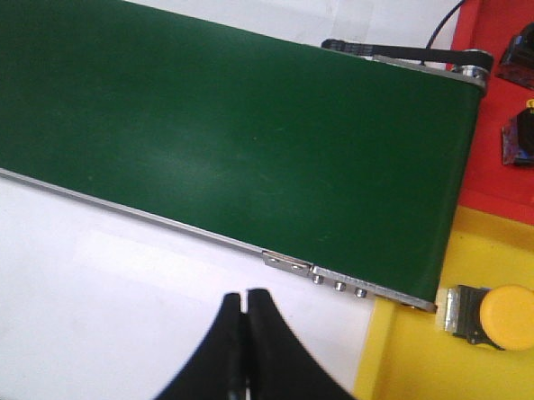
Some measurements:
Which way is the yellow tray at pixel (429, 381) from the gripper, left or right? Right
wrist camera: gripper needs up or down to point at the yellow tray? Down
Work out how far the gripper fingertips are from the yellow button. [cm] 20.4 cm
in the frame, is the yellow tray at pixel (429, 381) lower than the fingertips Yes
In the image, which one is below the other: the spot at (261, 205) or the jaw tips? The jaw tips
